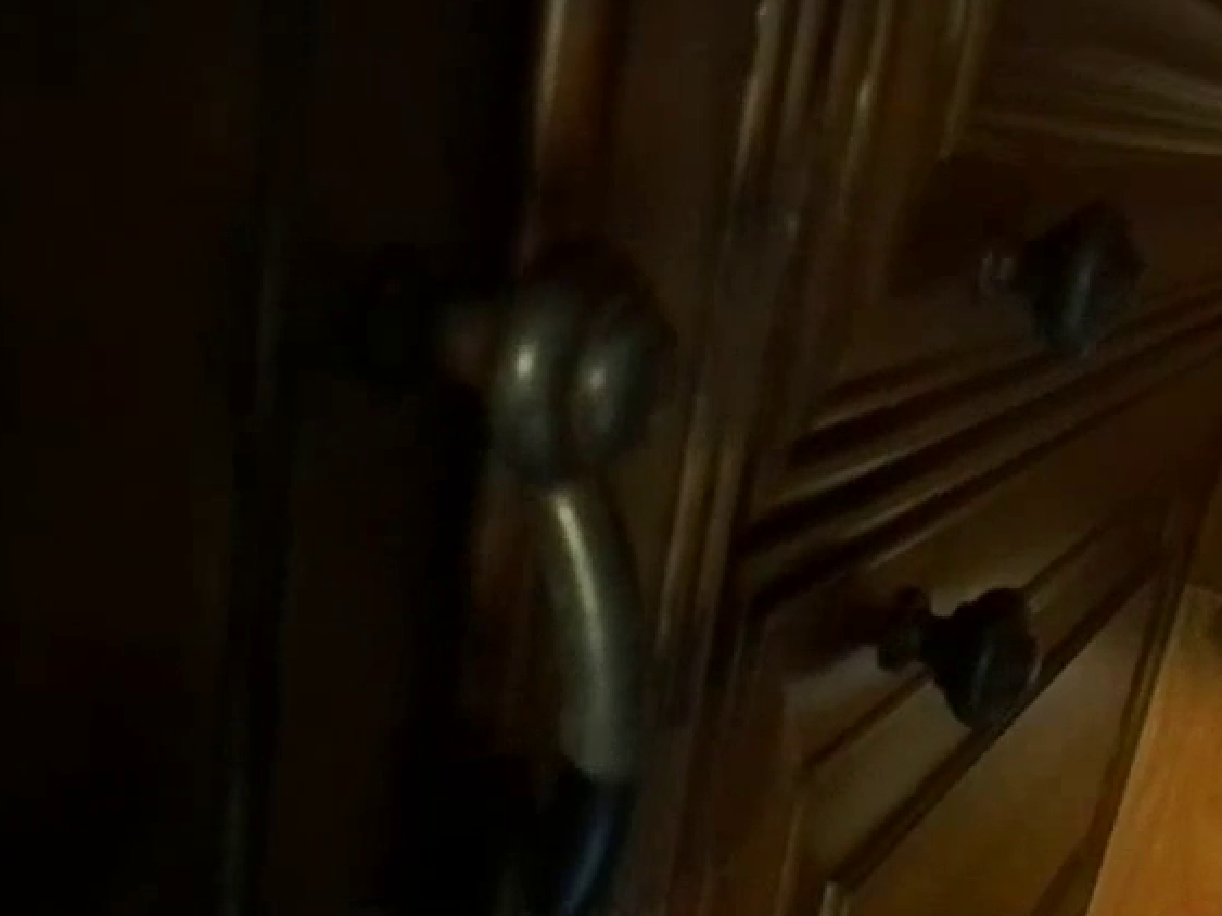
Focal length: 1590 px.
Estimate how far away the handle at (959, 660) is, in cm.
32.6
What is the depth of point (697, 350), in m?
0.20
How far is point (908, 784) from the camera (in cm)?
39.4
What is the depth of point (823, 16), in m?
0.21
